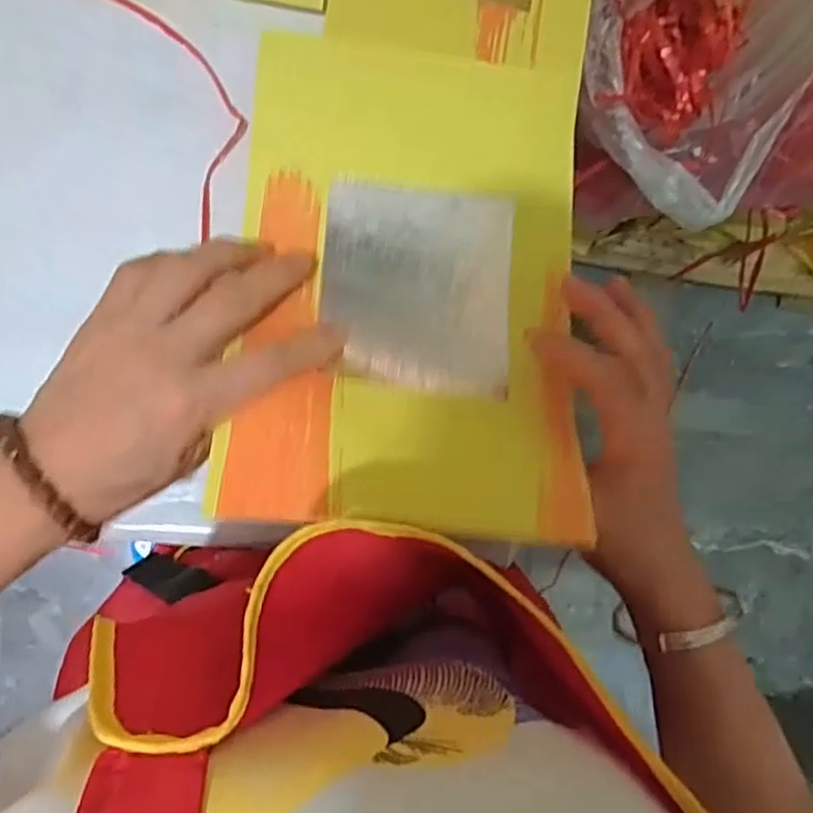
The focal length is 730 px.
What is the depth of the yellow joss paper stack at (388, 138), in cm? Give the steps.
Opposite edges: (397, 52), (397, 522)
True size ≈ 21.4 cm
Size in pixels = 522 - 52 = 470 px
Distance from the camera = focal length · true size / size in pixels = 730 · 21.4 / 470 = 33.2 cm
